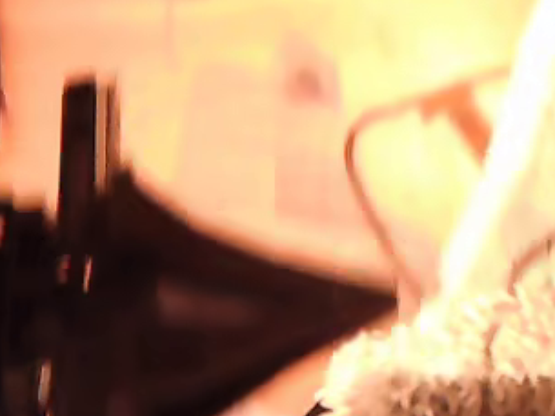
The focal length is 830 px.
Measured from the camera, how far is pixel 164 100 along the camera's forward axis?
1.380 feet

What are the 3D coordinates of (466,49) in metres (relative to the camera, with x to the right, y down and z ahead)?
(0.061, -0.051, 0.266)

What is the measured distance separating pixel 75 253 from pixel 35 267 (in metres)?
0.010

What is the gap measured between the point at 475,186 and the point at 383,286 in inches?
1.99

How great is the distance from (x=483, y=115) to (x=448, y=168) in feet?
0.074

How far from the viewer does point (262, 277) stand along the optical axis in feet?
0.771

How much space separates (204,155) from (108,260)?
0.178m

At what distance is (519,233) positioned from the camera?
24.4 centimetres

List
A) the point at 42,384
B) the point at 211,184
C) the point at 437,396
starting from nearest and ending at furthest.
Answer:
the point at 437,396, the point at 42,384, the point at 211,184

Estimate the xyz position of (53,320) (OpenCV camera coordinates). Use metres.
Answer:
(-0.055, 0.028, 0.211)

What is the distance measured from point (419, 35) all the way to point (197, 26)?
0.143m

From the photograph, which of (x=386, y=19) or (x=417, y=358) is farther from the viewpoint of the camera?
(x=386, y=19)

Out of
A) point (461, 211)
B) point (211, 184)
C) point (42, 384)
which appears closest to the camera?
point (42, 384)

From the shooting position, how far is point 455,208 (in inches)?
10.74

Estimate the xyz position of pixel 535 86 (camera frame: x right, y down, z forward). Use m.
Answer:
(0.074, -0.035, 0.233)

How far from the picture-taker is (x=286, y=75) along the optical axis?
1.126ft

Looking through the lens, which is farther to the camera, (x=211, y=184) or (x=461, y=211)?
(x=211, y=184)

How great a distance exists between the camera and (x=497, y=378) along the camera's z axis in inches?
3.97

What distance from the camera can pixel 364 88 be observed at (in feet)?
1.003

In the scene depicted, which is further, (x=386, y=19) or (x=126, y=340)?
(x=386, y=19)

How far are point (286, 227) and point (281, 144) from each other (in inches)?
1.38

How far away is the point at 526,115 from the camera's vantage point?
23.8 centimetres

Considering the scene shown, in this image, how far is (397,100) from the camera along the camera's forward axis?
0.293 meters
